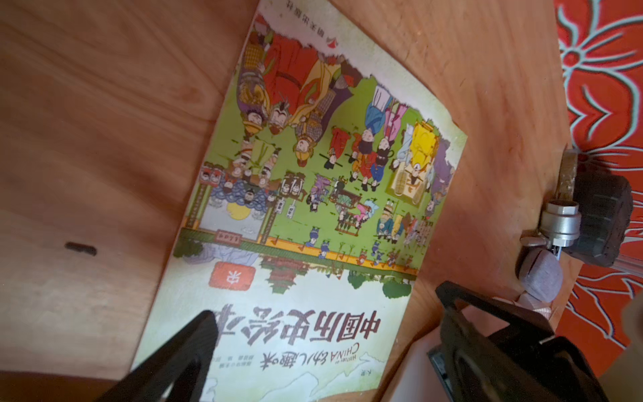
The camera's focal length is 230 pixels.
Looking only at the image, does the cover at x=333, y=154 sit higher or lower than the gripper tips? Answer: higher
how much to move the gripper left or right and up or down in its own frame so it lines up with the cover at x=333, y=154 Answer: right by 6 millimetres; up by 46 millimetres
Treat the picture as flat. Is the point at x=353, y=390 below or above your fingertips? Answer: below
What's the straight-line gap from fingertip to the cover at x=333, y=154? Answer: 85 millimetres
